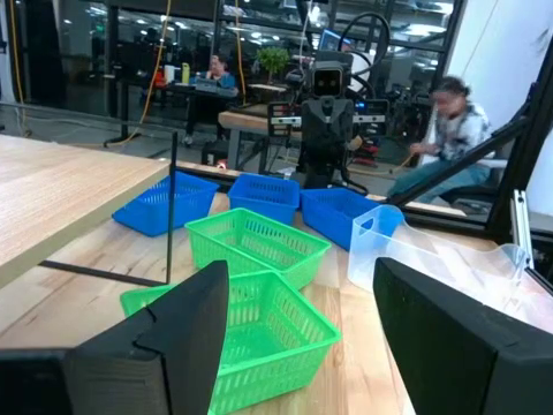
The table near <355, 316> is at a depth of 16.9 inches.
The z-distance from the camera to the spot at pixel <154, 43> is 164.9 inches.
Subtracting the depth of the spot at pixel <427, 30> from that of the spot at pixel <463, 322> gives -149.5 inches.
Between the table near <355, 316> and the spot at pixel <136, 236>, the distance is 12.5 inches.
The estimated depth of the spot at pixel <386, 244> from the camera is 19.0 inches.
